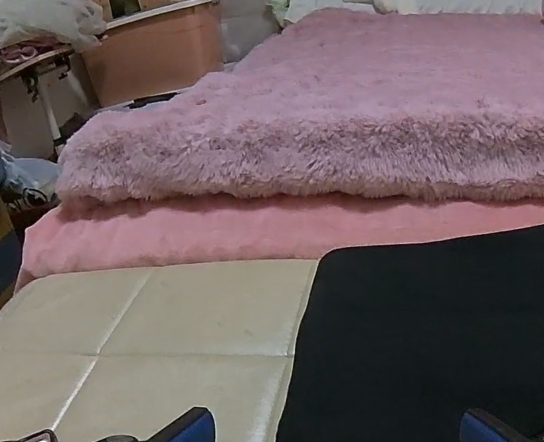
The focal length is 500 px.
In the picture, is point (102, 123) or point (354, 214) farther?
point (102, 123)

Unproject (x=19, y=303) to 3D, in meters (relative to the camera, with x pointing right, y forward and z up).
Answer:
(-0.328, 0.578, -0.094)

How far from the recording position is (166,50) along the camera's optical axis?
1.826 m

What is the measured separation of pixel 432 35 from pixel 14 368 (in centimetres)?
139.9

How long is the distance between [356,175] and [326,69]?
2.011ft

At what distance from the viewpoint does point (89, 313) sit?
0.518 metres

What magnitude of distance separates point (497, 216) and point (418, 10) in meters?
1.742

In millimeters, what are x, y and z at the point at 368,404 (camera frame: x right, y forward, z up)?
(60, 294, -115)

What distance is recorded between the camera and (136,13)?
1.740 m

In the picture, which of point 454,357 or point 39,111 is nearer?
point 454,357

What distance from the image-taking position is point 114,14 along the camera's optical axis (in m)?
1.780

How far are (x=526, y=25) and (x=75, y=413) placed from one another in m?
1.839

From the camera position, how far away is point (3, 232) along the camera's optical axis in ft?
4.205

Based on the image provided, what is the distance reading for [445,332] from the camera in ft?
1.092

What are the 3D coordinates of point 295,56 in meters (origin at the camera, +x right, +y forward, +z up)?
(0.057, 1.381, 0.476)

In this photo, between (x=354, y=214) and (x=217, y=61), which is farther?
(x=217, y=61)

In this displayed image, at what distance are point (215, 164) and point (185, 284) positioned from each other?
15.0cm

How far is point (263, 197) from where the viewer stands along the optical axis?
594 mm

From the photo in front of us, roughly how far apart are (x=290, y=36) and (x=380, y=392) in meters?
1.698

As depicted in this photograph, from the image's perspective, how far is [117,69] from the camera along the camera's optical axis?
1.890m

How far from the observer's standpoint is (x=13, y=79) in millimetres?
1466

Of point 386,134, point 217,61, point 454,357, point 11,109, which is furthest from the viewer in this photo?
point 217,61

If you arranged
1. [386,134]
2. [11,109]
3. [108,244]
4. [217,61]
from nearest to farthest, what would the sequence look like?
[386,134] < [108,244] < [11,109] < [217,61]
